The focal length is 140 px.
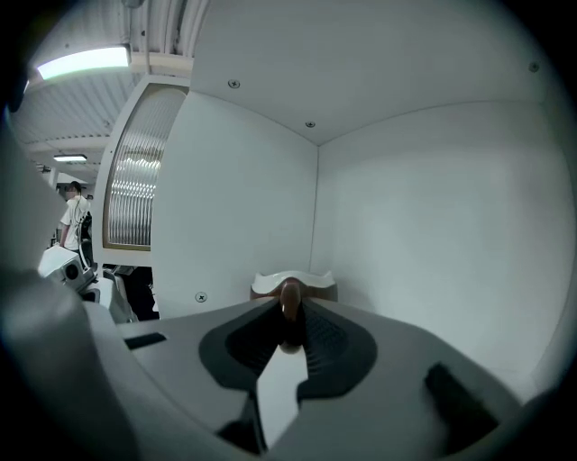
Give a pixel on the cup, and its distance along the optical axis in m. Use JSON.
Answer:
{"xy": [294, 285], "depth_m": 0.111}

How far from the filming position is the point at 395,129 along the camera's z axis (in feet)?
0.434

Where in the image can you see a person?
[74, 218]

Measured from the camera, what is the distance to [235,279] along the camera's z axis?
174 mm

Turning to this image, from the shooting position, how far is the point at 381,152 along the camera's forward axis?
15.3 centimetres

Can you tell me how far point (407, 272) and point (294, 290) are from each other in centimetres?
13.7

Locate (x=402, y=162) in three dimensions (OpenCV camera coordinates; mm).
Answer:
(143, -84, 132)

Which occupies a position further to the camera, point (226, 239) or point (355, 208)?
point (355, 208)

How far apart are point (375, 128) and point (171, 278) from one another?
341 millimetres

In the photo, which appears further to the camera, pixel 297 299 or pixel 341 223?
pixel 341 223

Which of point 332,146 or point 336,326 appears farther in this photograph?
point 332,146

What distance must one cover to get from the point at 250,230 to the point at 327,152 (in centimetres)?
19.9

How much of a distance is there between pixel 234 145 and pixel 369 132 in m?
0.198

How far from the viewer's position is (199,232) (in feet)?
0.472

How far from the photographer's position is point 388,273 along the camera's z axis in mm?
146

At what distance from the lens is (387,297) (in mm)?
143

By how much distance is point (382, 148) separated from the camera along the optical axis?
15.1cm

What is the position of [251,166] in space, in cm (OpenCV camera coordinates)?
(-5.3, -8.8, 17.6)

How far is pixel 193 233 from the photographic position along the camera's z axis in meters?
0.140
